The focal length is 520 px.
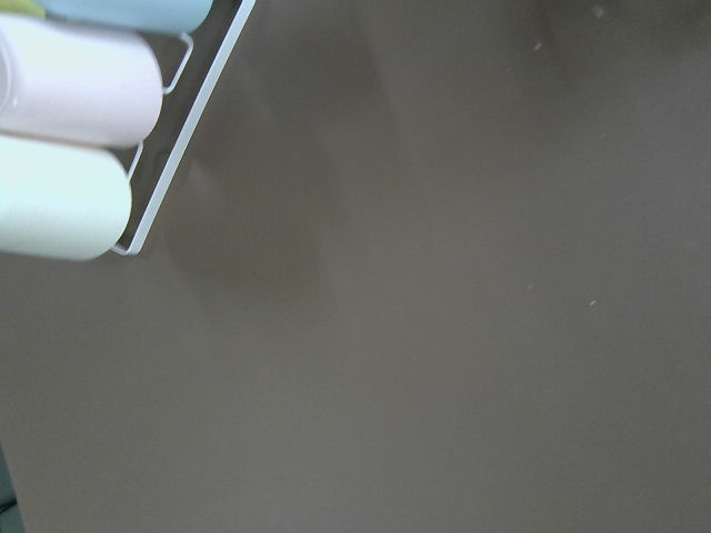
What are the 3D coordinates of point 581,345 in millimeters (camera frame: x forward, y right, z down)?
(321, 140, 47)

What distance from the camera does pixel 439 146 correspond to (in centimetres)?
32.3

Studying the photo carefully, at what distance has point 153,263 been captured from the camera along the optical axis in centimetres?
36.4

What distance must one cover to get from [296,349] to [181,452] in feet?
0.382

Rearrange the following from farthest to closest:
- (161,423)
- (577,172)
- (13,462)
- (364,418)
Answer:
(13,462), (161,423), (364,418), (577,172)

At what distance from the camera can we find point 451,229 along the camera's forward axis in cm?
32.6

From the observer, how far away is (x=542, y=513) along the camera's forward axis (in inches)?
13.04

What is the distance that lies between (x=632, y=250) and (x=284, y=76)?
0.800 feet

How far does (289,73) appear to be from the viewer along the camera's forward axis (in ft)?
1.091

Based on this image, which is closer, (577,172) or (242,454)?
(577,172)

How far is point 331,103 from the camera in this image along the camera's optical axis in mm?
329

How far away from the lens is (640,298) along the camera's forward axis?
316mm

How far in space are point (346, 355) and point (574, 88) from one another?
0.726 feet

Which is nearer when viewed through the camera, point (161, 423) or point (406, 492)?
point (406, 492)

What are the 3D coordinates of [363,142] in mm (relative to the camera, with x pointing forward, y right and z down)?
(328, 5, -81)

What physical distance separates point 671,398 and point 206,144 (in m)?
0.338

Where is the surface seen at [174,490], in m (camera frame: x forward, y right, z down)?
(0.373, -0.131, 0.160)

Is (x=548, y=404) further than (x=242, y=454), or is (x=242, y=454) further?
(x=242, y=454)

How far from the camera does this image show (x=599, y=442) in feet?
1.057

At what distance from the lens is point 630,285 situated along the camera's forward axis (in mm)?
317

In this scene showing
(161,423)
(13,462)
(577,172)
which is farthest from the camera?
(13,462)

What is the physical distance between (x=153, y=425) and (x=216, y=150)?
0.659 feet

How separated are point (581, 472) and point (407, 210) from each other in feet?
0.652
